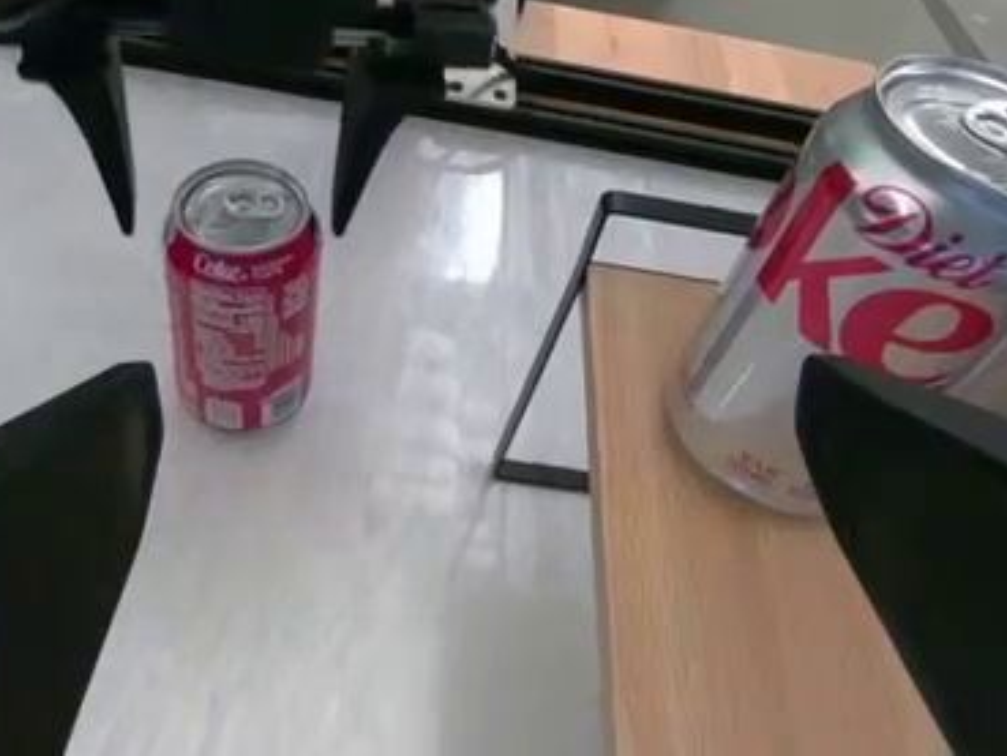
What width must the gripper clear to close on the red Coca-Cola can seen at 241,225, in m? 0.06 m
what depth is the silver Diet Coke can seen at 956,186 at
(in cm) 18 cm
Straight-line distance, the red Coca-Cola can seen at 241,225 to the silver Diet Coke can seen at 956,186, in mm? 243 mm
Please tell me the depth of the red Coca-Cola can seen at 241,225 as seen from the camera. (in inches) 14 in
